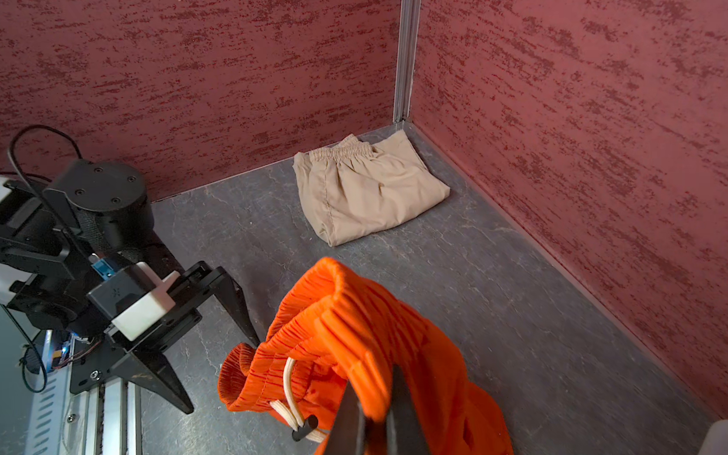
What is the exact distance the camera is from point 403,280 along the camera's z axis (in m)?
0.546

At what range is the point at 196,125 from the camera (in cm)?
66.1

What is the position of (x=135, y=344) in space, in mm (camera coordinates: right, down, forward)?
(-220, 105, 291)

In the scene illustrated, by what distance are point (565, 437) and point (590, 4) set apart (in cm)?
55.1

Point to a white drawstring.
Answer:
(291,398)

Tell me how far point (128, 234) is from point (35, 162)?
502 millimetres

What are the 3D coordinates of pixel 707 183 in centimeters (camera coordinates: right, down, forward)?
(41.4, -5.0, 34.2)

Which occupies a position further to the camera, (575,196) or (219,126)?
(219,126)

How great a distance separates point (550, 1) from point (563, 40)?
5.9 centimetres

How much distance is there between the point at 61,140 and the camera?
56.9 centimetres

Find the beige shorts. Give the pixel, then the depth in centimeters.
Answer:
[364, 190], 64.7 centimeters

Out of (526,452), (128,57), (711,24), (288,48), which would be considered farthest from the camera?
(288,48)

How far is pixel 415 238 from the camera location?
1.979ft

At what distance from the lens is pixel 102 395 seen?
444mm

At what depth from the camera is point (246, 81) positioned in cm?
64.7

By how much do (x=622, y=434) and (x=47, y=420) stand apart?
0.788 meters

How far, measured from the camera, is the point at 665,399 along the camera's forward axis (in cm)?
42.4

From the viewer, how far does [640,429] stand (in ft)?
1.325

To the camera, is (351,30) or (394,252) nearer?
(394,252)
